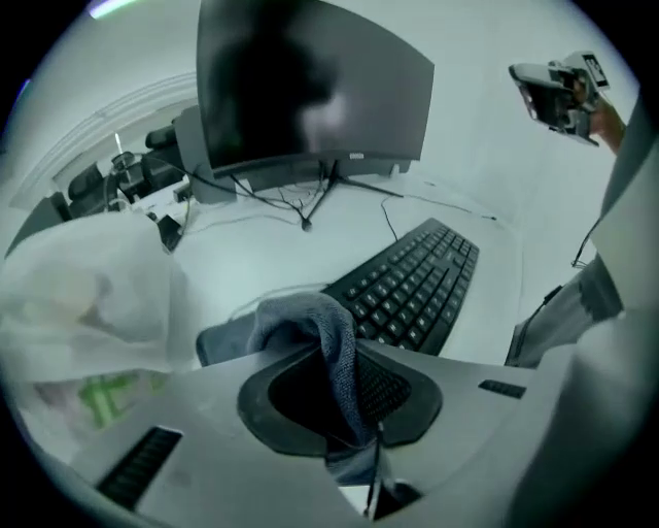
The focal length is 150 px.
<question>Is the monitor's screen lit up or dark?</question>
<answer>The monitor's screen is dark, with only reflections showing on it.</answer>
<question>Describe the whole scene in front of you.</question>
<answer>You are looking at a white desk with a dark curved monitor and a black keyboard on it. A grey-blue cloth is held at your gripper, and a whitish, translucent bag-like item is on the left. On the right, a hand is holding another device, and cables and dark items sit at the back left of the desk.</answer>
<question>Depth-wise, which is further back, pixel column 442, row 302 or pixel column 297, row 160? Answer in a sentence.</question>
<answer>Pixel column 297, row 160 is deeper.</answer>
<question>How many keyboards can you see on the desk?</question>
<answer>Just one</answer>
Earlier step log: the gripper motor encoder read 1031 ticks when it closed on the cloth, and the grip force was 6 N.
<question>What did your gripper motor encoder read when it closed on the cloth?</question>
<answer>1031 ticks</answer>
<question>How far into the scene is the keyboard at column 417, row 284, counting from the camera? Answer in a sentence.</question>
<answer>I'd say 18.1 centimetres.</answer>
